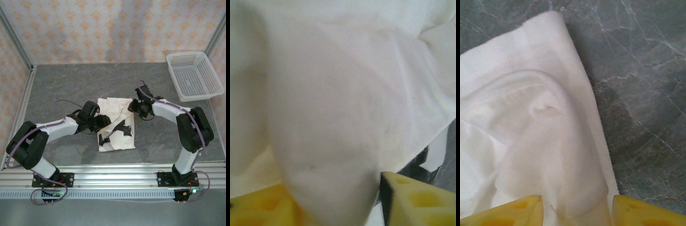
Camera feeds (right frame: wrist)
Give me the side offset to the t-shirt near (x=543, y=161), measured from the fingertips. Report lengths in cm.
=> 1.9 centimeters to the left
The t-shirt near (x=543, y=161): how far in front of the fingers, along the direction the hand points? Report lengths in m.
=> 0.027 meters
